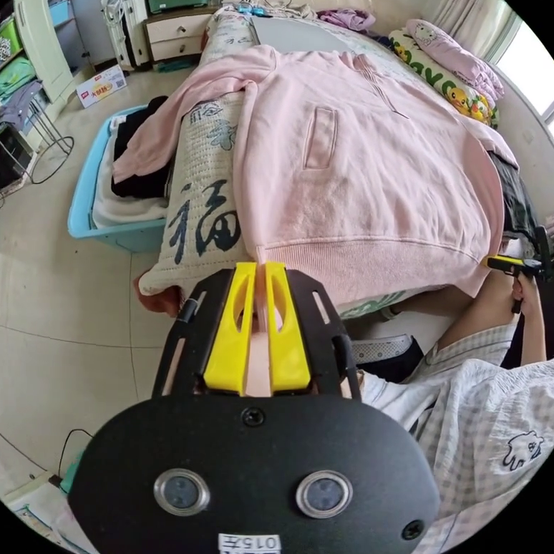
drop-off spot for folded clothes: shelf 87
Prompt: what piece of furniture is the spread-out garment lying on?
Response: on the bed

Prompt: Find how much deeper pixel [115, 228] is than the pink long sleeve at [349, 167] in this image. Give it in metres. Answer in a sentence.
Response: Subtracting the depth of the pink long sleeve at [349, 167] from that of pixel [115, 228] gives 0.182 m.

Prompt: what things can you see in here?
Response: a pink sweatshirt, a bed, a blue bin with clothes, a small drawer cabinet, a pillow, a person, and black and yellow grippers

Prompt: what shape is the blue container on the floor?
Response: it's roughly rectangular with an open top.

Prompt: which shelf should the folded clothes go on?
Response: shelf 87

